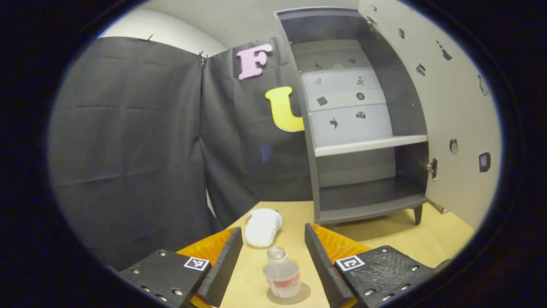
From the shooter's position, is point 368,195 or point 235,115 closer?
point 368,195

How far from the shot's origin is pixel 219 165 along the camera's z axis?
102.6 centimetres

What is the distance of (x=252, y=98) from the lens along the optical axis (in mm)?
950

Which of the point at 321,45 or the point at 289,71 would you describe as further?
the point at 289,71

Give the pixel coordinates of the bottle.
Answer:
(282, 275)

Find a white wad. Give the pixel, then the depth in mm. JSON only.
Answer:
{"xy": [262, 226], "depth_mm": 470}

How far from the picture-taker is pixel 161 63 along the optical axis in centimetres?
68.6

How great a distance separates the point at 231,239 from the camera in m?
0.114

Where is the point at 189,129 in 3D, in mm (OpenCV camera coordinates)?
(-587, -187, 940)

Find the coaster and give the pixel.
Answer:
[303, 296]

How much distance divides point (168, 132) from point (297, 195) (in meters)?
0.936

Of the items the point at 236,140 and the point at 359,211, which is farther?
the point at 236,140

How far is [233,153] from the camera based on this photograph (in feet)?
3.274

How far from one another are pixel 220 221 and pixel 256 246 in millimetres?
830

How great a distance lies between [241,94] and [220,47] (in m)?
2.060

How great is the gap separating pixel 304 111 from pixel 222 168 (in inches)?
32.35

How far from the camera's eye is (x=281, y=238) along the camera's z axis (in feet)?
1.636

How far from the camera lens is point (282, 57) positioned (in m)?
0.883

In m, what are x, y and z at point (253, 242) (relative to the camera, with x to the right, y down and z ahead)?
(-0.069, 0.349, 0.444)

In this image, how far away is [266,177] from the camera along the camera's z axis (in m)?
0.972

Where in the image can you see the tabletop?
[423,245]
